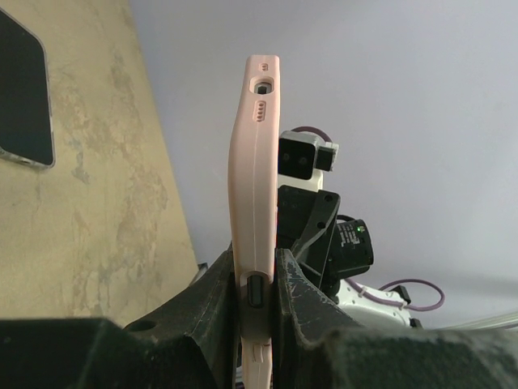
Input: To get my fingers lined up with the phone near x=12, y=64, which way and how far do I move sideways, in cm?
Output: Left: 24.5cm
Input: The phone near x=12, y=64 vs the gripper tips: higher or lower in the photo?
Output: Higher
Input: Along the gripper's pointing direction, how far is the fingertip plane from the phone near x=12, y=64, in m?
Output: 0.235m
